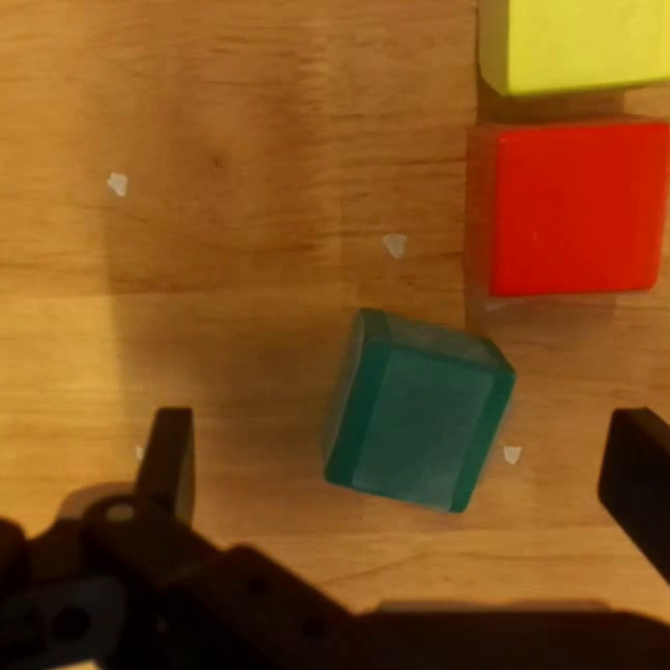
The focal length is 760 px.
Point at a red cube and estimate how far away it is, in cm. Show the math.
Pixel: (567, 179)
Edges: (569, 123), (569, 292)
Size in the image = 292 - 123 = 169 px
Real size ≈ 3.7 cm
Distance from the camera = focal length · real size / size in the image = 760 · 3.7 / 169 = 16.6 cm
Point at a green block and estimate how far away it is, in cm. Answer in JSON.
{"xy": [419, 402], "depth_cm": 18.2}
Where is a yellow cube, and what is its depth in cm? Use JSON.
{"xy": [558, 45], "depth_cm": 15.7}
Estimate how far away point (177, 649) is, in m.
0.095
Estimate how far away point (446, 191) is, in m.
0.197
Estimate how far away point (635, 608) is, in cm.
23.1
